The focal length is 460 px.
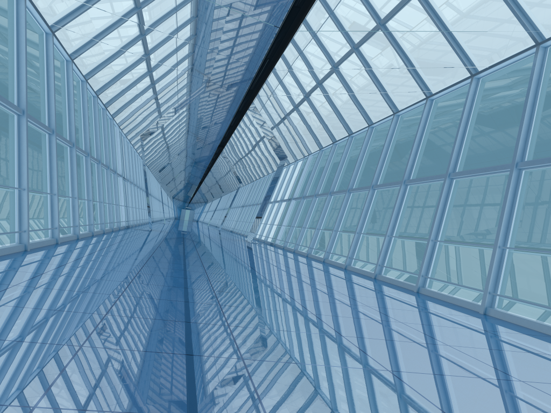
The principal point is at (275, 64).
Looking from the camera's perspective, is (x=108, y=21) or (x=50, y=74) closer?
(x=108, y=21)

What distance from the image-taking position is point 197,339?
10.8 ft

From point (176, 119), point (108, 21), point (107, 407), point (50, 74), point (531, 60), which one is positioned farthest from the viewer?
point (531, 60)

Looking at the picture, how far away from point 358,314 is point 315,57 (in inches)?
160

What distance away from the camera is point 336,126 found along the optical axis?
15.2 metres

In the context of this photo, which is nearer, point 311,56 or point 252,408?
point 252,408

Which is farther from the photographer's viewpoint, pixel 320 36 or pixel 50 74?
pixel 50 74

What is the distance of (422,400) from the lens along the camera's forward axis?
102 inches

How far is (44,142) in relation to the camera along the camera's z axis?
23.7 m

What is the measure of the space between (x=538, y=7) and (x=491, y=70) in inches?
130

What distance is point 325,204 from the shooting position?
54.2 ft

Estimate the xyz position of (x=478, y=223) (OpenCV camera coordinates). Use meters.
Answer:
(16.12, 12.66, 36.16)

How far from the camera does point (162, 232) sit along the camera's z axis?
849 inches

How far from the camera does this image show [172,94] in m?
12.5

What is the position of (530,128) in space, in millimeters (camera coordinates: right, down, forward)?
(4261, 1072, 7603)

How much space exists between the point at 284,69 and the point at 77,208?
6.79 metres

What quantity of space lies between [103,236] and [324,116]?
24.1 feet

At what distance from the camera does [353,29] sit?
6.81m

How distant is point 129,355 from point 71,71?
424 inches

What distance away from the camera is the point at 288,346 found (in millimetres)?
3413

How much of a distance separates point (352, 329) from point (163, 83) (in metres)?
8.44

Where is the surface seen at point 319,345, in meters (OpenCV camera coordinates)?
(0.34, 2.20, 3.56)

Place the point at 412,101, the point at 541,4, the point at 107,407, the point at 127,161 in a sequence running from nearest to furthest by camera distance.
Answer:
1. the point at 107,407
2. the point at 541,4
3. the point at 412,101
4. the point at 127,161
